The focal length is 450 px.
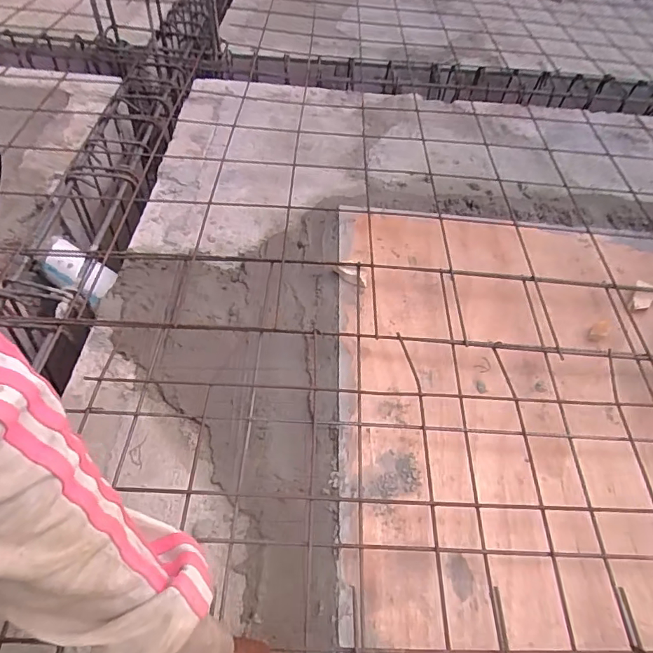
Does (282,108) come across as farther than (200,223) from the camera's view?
Yes

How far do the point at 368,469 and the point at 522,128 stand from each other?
1104mm

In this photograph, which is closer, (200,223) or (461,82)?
(200,223)

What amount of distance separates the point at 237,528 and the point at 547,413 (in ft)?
1.586

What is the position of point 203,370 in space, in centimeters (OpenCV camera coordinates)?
(-17.2, 6.1, 63.4)

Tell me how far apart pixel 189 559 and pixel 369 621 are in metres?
0.265

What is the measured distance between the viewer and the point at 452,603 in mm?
527

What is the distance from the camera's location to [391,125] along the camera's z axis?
3.979ft

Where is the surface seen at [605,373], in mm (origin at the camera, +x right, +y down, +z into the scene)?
(440, 73, 716)

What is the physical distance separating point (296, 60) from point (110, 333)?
1.064 metres

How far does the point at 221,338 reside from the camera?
72.7 centimetres

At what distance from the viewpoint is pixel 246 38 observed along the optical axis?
4.777 ft

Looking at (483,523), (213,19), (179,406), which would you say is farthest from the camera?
(213,19)

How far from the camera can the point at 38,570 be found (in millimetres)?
272

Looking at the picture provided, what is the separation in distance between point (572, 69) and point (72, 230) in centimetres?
155.2

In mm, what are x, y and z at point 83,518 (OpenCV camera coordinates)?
(-159, 125, 295)

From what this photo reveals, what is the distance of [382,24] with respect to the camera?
1.604 metres

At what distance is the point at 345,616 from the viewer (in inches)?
19.85

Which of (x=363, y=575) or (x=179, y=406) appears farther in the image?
(x=179, y=406)

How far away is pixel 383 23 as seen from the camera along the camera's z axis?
5.281 ft

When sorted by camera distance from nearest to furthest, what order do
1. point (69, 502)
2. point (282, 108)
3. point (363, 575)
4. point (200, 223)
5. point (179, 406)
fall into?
1. point (69, 502)
2. point (363, 575)
3. point (179, 406)
4. point (200, 223)
5. point (282, 108)

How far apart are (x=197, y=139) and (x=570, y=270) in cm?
87.6

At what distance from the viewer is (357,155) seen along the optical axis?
1.081 metres
